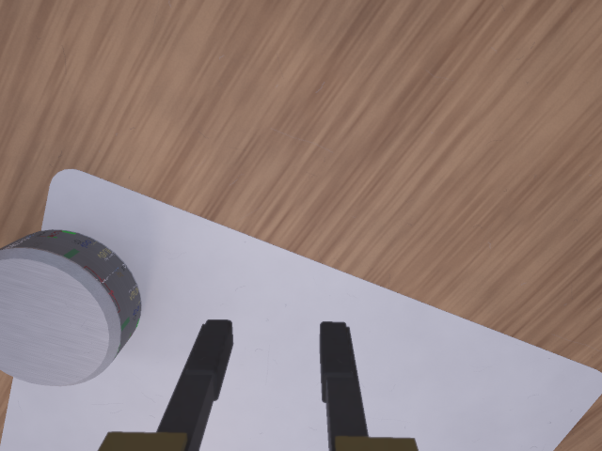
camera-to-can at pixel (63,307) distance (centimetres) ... 19.4
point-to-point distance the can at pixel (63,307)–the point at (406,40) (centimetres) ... 21.6
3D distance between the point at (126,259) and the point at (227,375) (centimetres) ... 9.8
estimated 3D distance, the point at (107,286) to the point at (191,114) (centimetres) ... 9.9
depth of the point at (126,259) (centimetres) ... 22.3
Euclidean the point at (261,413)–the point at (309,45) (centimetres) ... 22.9
